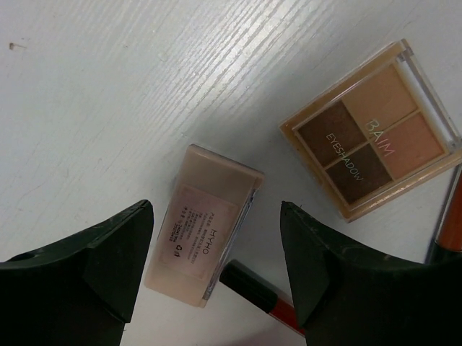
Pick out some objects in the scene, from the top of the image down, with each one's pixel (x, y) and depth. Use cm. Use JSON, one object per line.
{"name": "eyeshadow palette", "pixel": [382, 132], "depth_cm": 14.2}
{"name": "beige makeup compact", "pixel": [213, 194], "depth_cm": 16.4}

